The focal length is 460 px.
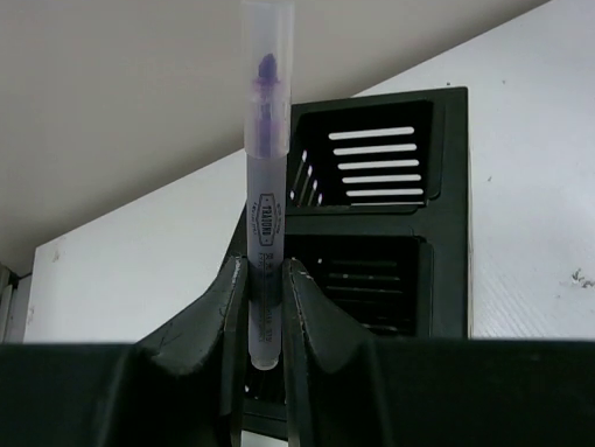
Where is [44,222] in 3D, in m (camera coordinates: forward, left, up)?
(0.493, 0.282, 0.001)

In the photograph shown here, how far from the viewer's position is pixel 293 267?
0.132 meters

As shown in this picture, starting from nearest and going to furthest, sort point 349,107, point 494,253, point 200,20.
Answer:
point 349,107 < point 494,253 < point 200,20

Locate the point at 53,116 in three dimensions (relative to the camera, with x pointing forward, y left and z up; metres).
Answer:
(0.419, 0.234, 0.103)

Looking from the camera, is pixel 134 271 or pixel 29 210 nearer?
pixel 134 271

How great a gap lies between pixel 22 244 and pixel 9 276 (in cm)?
3.7

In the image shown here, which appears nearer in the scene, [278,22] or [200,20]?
[278,22]

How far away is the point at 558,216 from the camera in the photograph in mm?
332

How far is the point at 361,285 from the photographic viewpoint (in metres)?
0.235

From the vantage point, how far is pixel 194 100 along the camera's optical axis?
18.19 inches

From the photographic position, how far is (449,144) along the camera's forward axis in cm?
22.4

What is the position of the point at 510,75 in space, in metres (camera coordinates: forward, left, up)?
(0.443, -0.201, 0.141)

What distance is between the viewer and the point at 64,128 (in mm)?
431

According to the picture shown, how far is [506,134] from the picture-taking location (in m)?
0.395

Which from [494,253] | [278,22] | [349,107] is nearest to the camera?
[278,22]

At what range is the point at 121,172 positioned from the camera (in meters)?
0.486

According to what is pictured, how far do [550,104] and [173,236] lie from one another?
0.355 m

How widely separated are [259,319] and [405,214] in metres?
0.091

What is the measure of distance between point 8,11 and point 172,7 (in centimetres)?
13.3

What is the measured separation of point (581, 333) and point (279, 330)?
218 millimetres

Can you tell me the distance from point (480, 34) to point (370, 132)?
0.343 meters

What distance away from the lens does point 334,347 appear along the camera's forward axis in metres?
0.079

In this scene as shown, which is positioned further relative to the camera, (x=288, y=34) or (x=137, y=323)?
(x=137, y=323)
